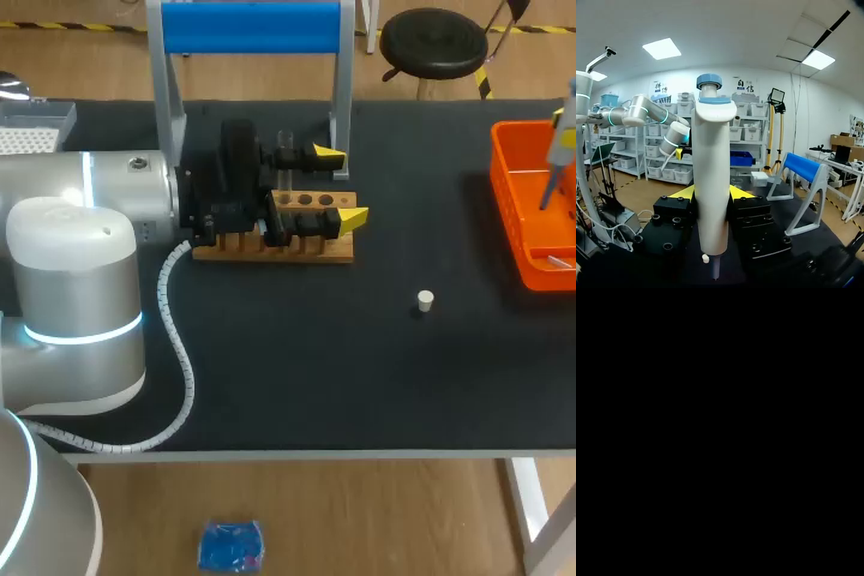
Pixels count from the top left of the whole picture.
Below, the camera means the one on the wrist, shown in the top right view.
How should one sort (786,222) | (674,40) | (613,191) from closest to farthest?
(786,222)
(613,191)
(674,40)

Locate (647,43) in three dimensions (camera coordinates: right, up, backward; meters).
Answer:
(-1.225, 1.730, -1.398)

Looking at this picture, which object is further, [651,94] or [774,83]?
[651,94]

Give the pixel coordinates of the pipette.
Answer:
(711,180)

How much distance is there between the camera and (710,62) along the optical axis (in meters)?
2.393

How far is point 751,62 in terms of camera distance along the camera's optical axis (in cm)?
227.8

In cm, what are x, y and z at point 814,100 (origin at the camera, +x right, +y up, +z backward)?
(242.8, 106.7, -239.4)

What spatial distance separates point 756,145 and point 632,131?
268.4 centimetres

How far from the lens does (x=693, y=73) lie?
8.436 ft

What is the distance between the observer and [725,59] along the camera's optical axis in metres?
2.227

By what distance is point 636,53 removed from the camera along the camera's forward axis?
5.359ft

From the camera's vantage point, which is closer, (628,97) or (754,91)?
(754,91)

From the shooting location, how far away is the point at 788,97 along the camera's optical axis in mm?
2453

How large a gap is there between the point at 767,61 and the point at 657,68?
259.1 centimetres

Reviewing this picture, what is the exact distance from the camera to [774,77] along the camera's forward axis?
2.440 metres

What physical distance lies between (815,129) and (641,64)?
14.744 ft

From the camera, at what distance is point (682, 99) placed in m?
2.164

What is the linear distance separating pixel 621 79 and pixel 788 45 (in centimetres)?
434.7
